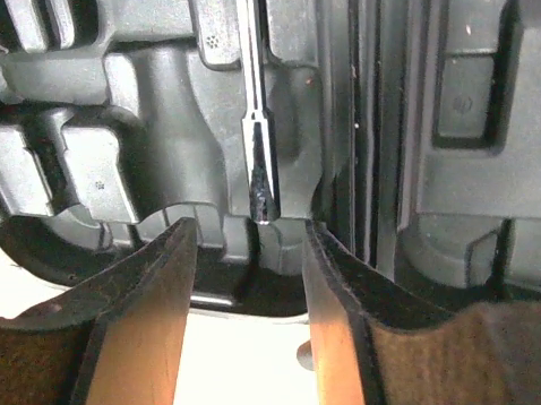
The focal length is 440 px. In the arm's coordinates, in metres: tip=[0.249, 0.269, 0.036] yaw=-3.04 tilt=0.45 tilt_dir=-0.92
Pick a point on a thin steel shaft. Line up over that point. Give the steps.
Thin steel shaft: pixel (251, 74)
Where the gripper would land: (254, 220)
Gap right in the picture ~ 0.004 m
Gap up in the picture ~ 0.055 m
Picture right, in the arm's axes = (cos(yaw), sin(yaw)) = (cos(-3.04), sin(-3.04)) = (-0.995, -0.101)
Picture up, in the arm's axes = (-sin(yaw), cos(yaw)) = (0.101, -0.995)
Move = gap right * picture right + gap up * picture up = 0.004 * (-0.995, -0.101) + 0.055 * (0.101, -0.995) = (0.002, -0.055) m
Target = tip + move = (0.249, 0.269) + (0.002, -0.055) = (0.251, 0.214) m
Distance to move = sqrt(0.002**2 + (-0.055)**2) = 0.055 m
Already lined up (within 0.02 m)? 0.055 >= 0.02, so no
